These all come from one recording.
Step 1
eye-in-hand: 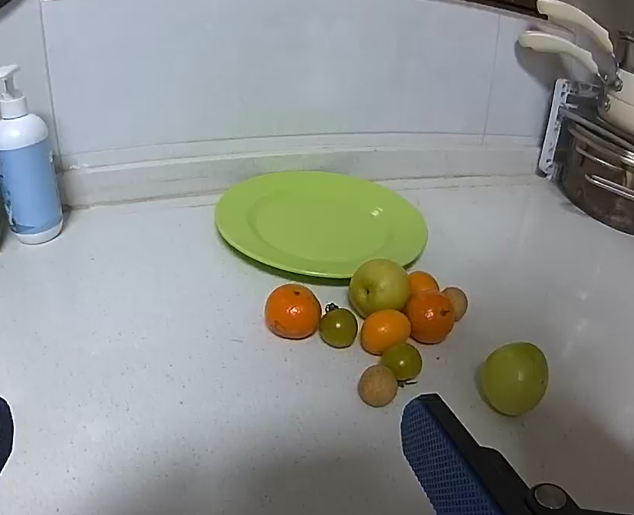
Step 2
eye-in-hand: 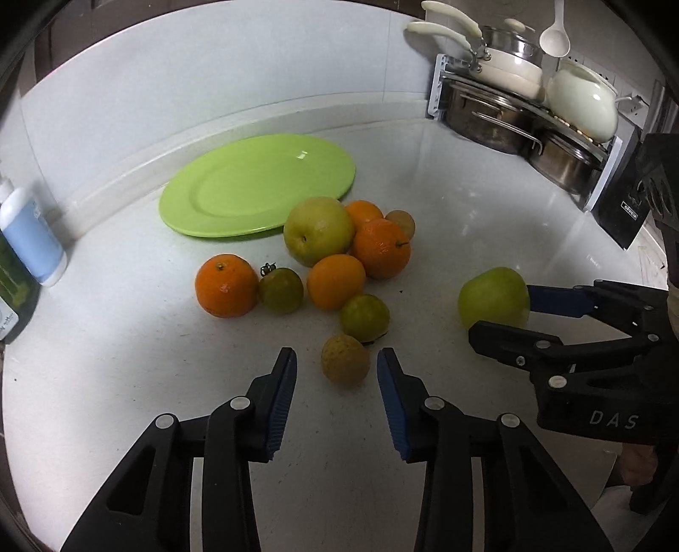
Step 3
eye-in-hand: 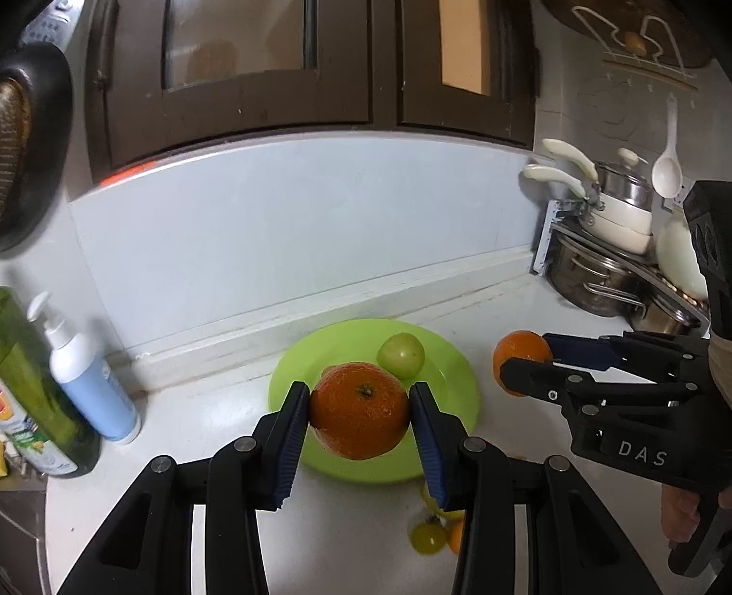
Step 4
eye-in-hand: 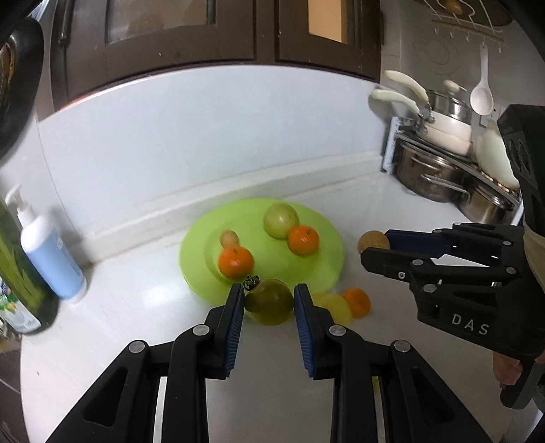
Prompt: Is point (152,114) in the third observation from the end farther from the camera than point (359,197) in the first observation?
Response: nope

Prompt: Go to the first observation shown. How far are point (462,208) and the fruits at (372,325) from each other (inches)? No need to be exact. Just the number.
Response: 12

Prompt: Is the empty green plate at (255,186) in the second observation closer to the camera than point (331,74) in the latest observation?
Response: yep

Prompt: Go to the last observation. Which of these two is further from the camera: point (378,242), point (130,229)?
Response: point (130,229)

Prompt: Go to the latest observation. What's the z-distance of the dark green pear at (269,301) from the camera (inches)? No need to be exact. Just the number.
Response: 4

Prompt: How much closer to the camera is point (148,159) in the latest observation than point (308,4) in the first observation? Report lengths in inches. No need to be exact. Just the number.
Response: 9

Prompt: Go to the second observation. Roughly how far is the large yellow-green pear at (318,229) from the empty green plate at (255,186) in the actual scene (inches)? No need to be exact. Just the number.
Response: 5

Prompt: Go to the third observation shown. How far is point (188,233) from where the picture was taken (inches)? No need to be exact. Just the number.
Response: 10

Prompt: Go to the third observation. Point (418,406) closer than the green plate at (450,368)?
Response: yep

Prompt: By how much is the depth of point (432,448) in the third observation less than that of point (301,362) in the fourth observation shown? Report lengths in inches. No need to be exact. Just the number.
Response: 4

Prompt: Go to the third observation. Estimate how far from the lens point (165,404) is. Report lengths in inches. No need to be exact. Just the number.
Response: 11

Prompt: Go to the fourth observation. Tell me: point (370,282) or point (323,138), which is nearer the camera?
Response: point (370,282)

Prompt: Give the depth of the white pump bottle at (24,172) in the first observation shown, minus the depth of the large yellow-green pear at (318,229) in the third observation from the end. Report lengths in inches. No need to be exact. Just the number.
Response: 8

